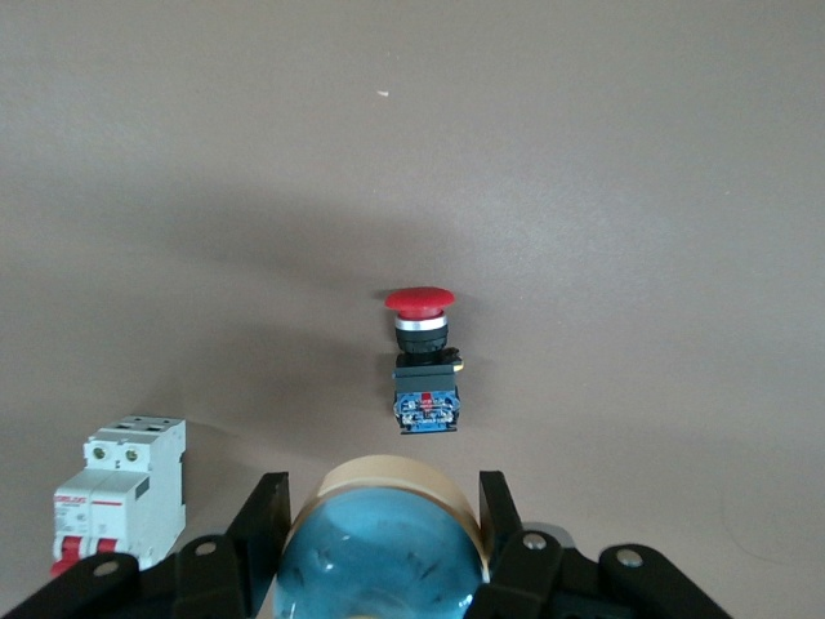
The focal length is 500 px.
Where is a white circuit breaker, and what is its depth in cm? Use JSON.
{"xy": [121, 506], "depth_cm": 24.6}
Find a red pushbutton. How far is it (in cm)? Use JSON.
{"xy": [417, 303], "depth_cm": 26.2}
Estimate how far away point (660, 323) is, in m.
0.294
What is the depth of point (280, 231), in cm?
28.8
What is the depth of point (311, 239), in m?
0.288
